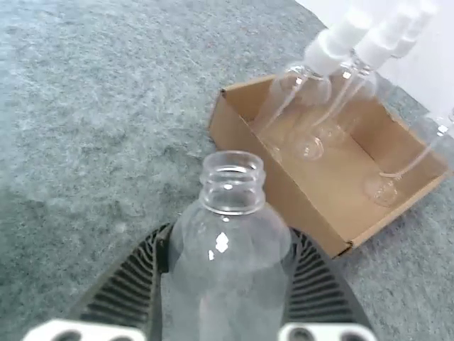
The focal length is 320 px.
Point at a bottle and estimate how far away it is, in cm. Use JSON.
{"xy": [230, 241], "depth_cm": 10.7}
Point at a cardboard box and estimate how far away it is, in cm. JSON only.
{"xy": [319, 198], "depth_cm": 28.9}
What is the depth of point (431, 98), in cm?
42.3
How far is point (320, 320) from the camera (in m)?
0.08
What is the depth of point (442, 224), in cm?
31.5
